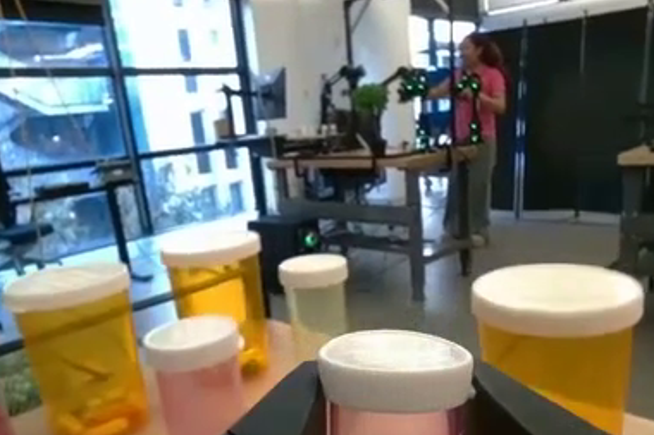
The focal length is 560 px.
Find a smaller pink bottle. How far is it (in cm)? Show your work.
Pixel: (190, 348)
Edge pixels: (158, 397), (239, 372)
Size in the image = sqrt((239 - 158)**2 + (397 - 372)**2) = 85 px
True size ~ 2.3 cm
Distance from the camera = focal length * true size / size in the image = 560 * 2.3 / 85 = 15.2 cm
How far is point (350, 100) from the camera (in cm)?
337.5
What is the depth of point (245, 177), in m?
4.48
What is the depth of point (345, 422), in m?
0.09
